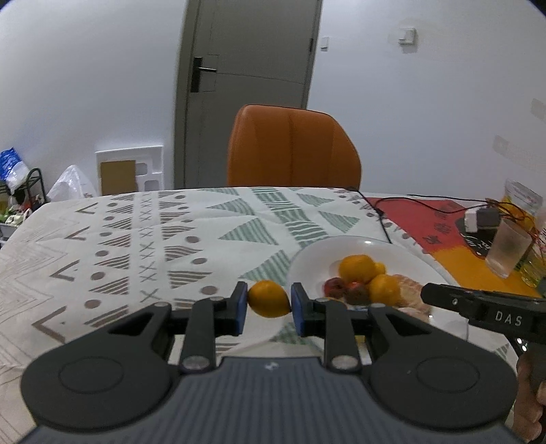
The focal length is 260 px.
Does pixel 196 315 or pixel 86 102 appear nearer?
pixel 196 315

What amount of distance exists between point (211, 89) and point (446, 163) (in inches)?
53.21

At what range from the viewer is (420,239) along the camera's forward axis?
43.1 cm

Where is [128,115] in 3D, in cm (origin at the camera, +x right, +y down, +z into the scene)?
(-87.5, -68.9, 127.3)

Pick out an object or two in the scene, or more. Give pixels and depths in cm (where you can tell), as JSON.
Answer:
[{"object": "glass", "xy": [508, 247]}, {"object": "patterned tablecloth", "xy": [143, 239], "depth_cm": 31.1}, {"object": "white plate", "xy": [309, 261], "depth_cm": 27.0}, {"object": "small yellow-orange fruit", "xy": [269, 302], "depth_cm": 13.3}]

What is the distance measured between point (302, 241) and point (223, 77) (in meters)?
1.432

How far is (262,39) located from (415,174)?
1.244 meters

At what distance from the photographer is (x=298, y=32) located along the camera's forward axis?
1339 mm

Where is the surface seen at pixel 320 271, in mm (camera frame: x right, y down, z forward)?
(55, 48, 278)

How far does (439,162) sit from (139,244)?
992 millimetres

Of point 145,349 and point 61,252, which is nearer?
point 145,349

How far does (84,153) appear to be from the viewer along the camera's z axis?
49.44 inches

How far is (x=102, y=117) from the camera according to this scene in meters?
1.205

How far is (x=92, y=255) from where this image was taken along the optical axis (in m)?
0.264

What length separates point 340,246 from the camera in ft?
0.989

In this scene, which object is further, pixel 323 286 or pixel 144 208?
pixel 144 208

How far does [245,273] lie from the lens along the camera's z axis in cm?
28.3

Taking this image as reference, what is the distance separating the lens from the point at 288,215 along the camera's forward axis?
41.5 centimetres
